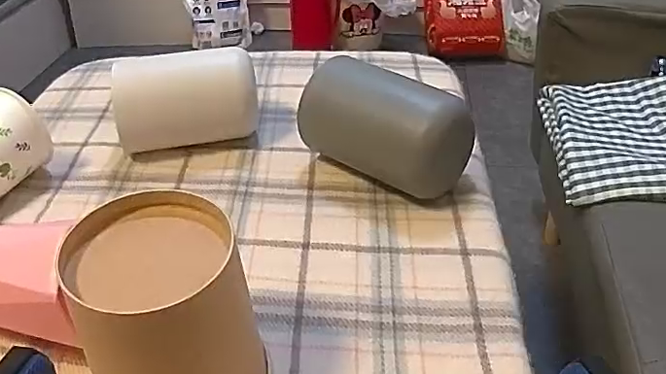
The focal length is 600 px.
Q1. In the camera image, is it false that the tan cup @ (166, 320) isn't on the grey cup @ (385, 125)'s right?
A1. no

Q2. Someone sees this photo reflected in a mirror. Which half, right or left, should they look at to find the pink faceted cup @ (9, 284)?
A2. right

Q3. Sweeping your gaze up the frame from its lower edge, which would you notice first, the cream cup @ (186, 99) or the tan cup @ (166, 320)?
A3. the tan cup

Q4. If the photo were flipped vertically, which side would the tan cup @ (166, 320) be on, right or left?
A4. left

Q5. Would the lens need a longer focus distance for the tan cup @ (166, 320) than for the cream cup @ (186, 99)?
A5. no

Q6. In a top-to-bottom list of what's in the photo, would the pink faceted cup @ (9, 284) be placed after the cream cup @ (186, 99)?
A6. yes

